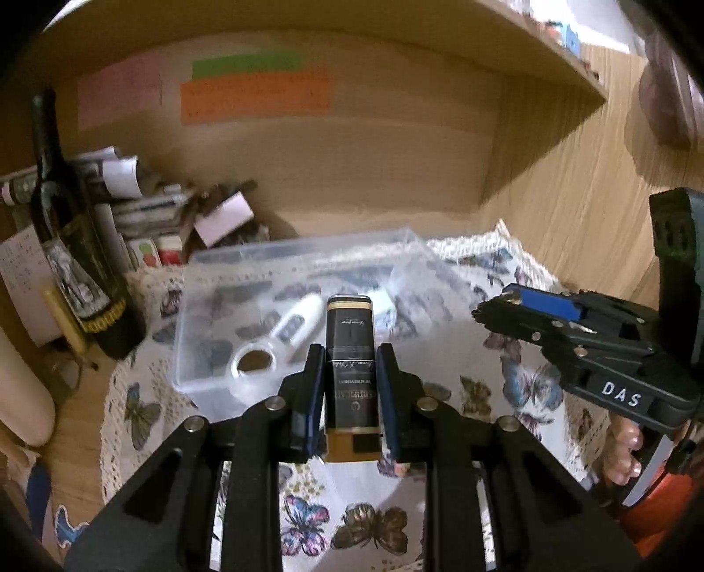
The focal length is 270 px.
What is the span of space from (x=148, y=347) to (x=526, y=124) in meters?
0.623

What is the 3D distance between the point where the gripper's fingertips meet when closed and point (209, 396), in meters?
0.105

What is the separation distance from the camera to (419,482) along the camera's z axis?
0.163 m

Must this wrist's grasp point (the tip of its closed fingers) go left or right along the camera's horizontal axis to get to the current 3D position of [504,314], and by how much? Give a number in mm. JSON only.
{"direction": "right", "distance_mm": 87}

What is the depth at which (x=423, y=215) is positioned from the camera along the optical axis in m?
0.476

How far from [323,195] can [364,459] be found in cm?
36.9

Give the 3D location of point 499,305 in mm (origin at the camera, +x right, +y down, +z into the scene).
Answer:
(85, 12, 140)

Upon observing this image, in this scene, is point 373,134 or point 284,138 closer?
point 284,138

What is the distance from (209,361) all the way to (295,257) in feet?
0.537

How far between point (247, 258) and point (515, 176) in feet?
1.470

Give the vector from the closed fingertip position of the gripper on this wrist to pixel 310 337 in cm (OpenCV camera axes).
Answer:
(-4.0, 1.7, 12.5)

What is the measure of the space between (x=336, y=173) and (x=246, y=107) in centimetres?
16.7

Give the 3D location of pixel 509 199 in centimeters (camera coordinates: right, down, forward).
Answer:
(28.5, -15.3, 41.2)

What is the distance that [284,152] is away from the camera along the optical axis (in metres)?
0.334

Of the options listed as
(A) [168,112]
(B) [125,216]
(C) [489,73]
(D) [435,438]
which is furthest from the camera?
(C) [489,73]

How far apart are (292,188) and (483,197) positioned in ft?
1.205

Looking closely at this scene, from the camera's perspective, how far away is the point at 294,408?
78 mm

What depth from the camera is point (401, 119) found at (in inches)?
13.85

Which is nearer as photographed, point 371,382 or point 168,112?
point 371,382

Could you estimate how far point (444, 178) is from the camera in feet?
1.437

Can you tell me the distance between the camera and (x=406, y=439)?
67 mm

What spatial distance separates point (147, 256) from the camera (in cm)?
23.7

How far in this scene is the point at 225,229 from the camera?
0.968 ft

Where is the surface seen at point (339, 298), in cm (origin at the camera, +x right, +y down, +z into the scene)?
(-0.6, 0.7, 13.7)

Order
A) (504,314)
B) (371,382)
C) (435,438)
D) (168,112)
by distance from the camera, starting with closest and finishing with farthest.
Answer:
(435,438) < (371,382) < (504,314) < (168,112)

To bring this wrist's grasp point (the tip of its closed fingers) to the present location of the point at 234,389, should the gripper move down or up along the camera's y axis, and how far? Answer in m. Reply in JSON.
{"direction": "down", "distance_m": 0.033}

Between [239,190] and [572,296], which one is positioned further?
[239,190]
